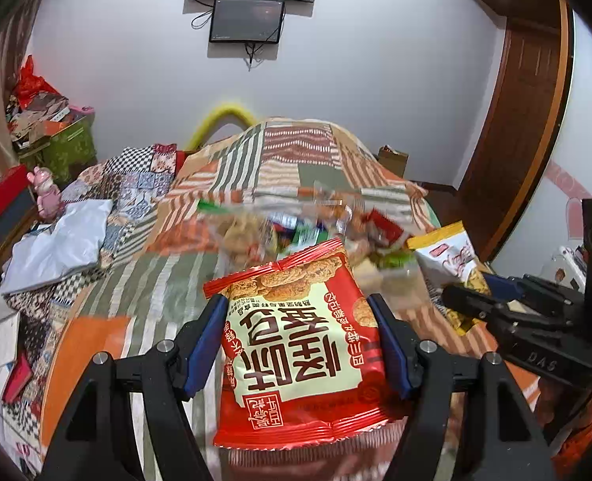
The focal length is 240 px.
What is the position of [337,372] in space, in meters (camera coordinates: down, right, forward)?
(0.052, 0.016, 0.084)

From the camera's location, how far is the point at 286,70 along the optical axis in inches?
47.69

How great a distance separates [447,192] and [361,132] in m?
1.229

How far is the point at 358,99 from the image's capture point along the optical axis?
140.5 centimetres

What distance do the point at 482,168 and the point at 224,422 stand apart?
2464 millimetres

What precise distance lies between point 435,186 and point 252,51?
1.978 m

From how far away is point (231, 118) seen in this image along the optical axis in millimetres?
1339

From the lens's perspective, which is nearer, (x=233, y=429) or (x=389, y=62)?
(x=233, y=429)

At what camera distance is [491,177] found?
1.565 m

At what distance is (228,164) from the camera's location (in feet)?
1.794

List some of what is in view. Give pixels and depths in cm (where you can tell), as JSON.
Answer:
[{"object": "pink toy", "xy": [47, 193]}, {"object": "red snack bag", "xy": [297, 336], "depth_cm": 9.6}, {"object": "wooden door", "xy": [527, 138]}]

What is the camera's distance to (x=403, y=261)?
28.6 cm

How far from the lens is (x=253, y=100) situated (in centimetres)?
130.6

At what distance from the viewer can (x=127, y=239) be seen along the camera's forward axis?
0.449 m

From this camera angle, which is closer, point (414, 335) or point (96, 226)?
point (414, 335)

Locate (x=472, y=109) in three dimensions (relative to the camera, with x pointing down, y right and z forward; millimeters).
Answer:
(-1170, 1591, 1519)

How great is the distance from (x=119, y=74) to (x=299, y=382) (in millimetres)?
1770

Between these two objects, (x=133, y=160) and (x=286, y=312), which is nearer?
(x=286, y=312)
